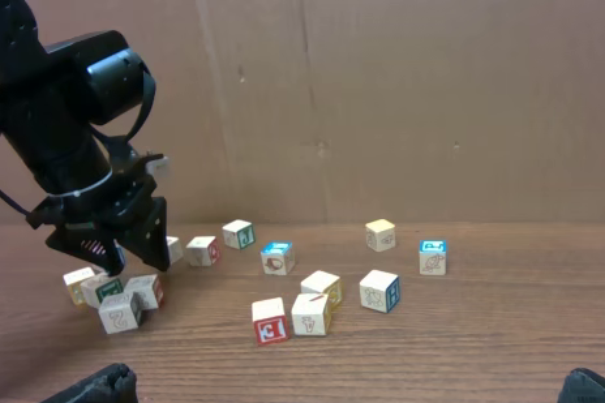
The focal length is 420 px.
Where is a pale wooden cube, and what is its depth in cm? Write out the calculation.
Location: (381, 282)
Edges: (380, 271), (380, 311)
Apparent size = 311 - 271 = 40 px
Real size ≈ 4.0 cm
Distance = focal length × real size / apparent size = 420 × 4.0 / 40 = 42.0 cm
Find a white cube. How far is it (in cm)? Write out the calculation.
Location: (312, 307)
Edges: (310, 294), (310, 334)
Apparent size = 334 - 294 = 40 px
Real size ≈ 3.9 cm
Distance = focal length × real size / apparent size = 420 × 3.9 / 40 = 41.0 cm
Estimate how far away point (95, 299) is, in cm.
47.5
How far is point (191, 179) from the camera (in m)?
0.660
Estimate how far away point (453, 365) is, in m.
0.359
